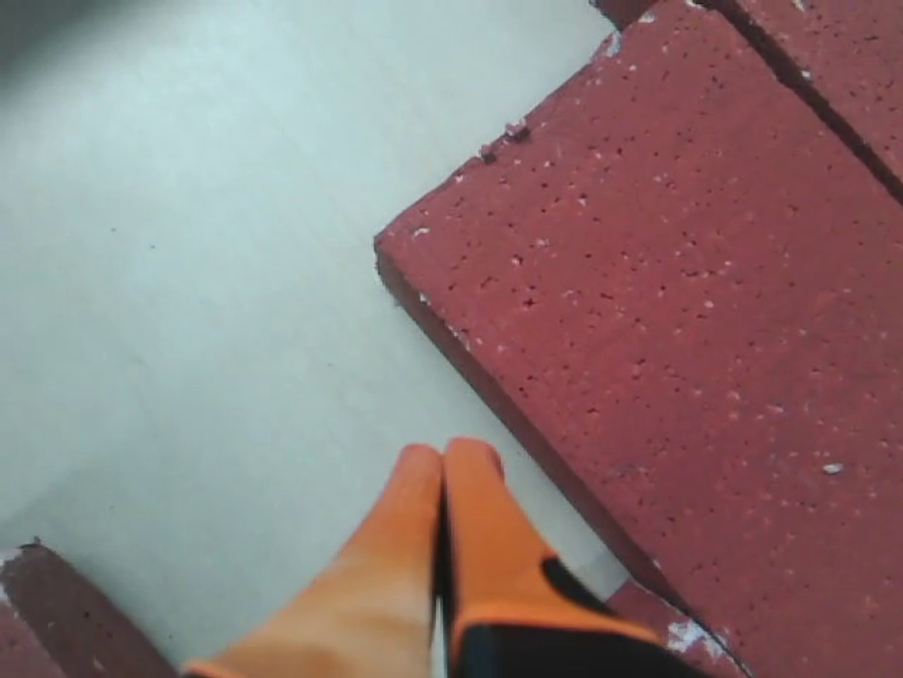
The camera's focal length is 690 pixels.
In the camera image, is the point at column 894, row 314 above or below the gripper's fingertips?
In the camera image, the point at column 894, row 314 is above the gripper's fingertips.
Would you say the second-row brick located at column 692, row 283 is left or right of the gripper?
From what I can see, right.
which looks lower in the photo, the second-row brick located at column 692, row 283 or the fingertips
The fingertips are lower in the photo.
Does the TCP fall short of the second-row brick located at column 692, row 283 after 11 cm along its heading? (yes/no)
No
